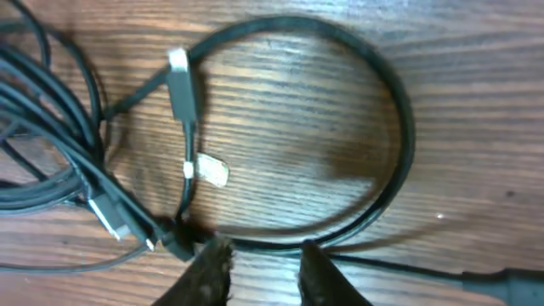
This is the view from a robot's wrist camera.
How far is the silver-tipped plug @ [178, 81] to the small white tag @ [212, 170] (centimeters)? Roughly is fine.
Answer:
about 4 centimeters
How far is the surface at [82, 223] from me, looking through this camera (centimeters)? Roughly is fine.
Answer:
about 17 centimeters
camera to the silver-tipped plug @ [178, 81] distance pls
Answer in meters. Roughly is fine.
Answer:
about 0.11 meters
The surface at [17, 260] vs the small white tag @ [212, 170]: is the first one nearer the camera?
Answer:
no
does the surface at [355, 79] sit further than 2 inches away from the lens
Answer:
yes
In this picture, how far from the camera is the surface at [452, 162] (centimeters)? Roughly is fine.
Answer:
about 10 centimeters
